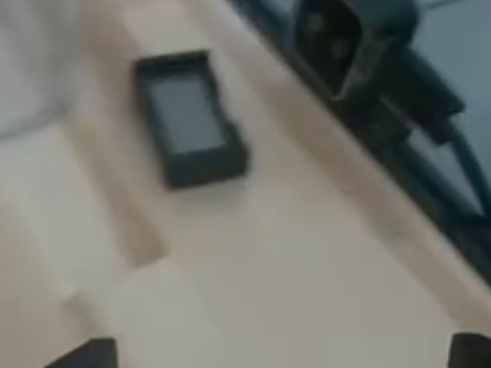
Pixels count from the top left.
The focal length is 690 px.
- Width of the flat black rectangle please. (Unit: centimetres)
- The breadth of the flat black rectangle is about 3.6 cm.
